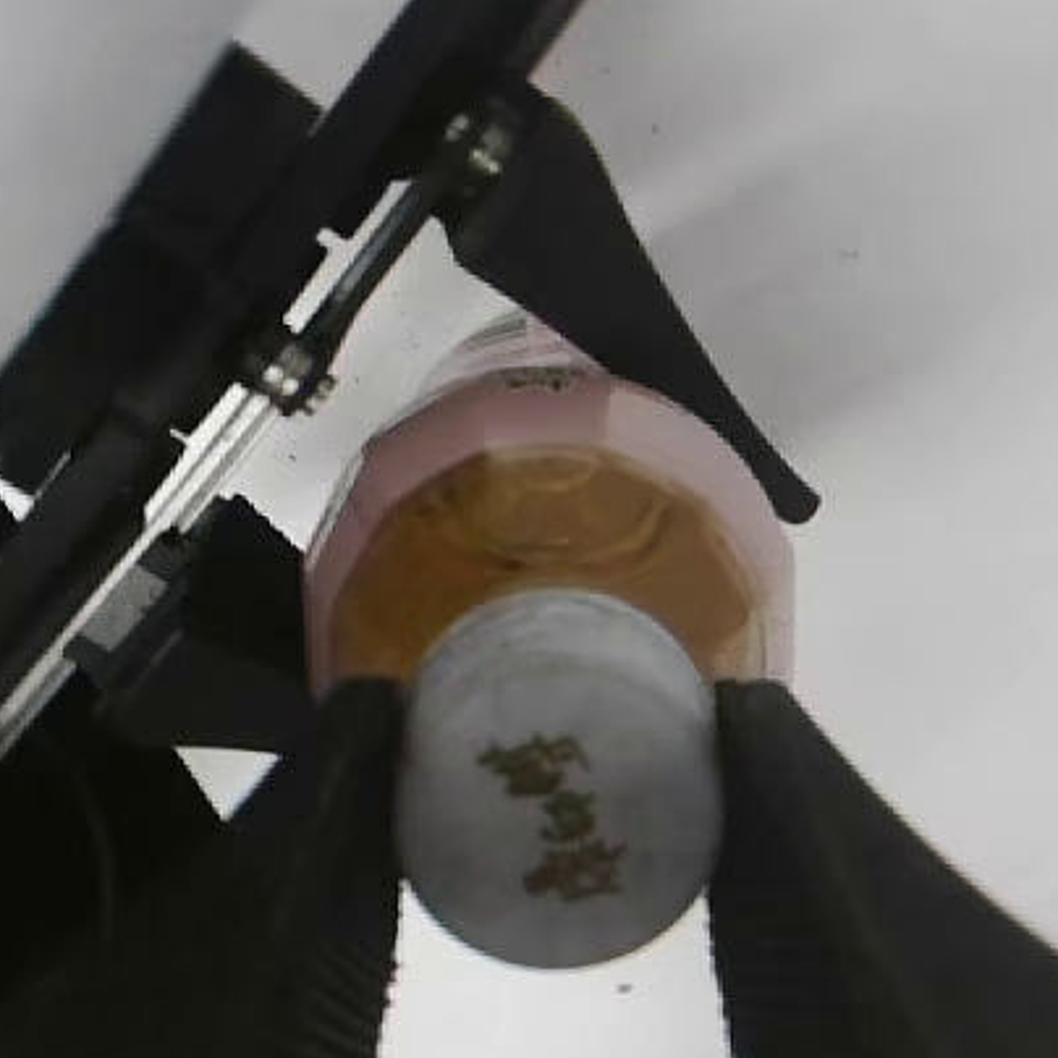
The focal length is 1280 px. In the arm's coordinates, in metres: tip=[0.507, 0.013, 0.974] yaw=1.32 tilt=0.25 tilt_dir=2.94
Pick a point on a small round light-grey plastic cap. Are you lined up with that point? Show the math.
Small round light-grey plastic cap: at (556, 815)
Going straight down, the gripper lands at: (562, 783)
Offset right in the image ~ 0.000 m
Offset up in the image ~ 0.002 m
Image right, in the arm's axes = (cos(yaw), sin(yaw)) = (cos(1.32), sin(1.32)) = (0.248, 0.969)
Image up, in the arm's axes = (-sin(yaw), cos(yaw)) = (-0.969, 0.248)
Move = offset right * image right + offset up * image up = 0.000 * (0.248, 0.969) + 0.002 * (-0.969, 0.248) = (-0.002, 0.000) m
Target = tip + move = (0.507, 0.013) + (-0.002, 0.000) = (0.505, 0.013) m
Distance to move = sqrt((-0.002)**2 + 0.000**2) = 0.002 m
Lined up (within 0.02 m)? 0.002 < 0.02, so yes
